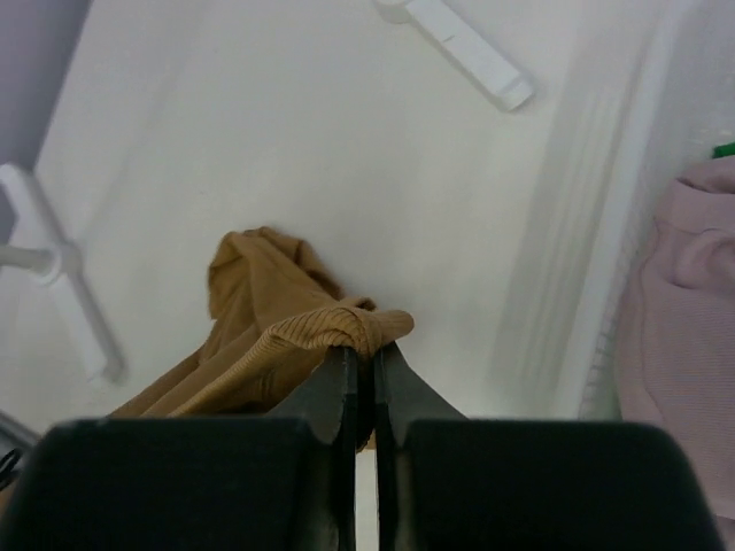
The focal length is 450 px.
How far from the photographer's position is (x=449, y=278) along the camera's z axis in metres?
0.399

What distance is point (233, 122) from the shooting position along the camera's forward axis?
51.9 centimetres

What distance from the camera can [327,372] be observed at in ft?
0.341

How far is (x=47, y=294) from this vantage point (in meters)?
0.587

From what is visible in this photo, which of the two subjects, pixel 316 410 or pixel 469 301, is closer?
pixel 316 410

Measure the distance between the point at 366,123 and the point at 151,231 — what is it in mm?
291

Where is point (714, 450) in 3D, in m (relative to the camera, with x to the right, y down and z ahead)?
(0.175, 0.087, 0.228)

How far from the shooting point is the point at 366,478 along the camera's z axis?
0.108 meters

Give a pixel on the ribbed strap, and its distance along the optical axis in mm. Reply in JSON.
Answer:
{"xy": [345, 326], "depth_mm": 123}

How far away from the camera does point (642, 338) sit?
25.9 cm

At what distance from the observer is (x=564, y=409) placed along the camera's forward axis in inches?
10.18

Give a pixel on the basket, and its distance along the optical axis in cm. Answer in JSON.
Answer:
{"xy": [609, 264], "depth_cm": 26.3}

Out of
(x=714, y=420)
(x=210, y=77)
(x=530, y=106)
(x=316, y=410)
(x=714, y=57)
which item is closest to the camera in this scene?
(x=316, y=410)

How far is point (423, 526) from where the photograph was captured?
3.3 cm

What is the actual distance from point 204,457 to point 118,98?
0.705 metres

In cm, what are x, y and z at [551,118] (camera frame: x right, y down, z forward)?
(15.7, -14.1, 38.9)

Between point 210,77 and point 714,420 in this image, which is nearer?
point 714,420

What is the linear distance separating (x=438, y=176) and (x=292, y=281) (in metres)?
0.165

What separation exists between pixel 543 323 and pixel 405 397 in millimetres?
307
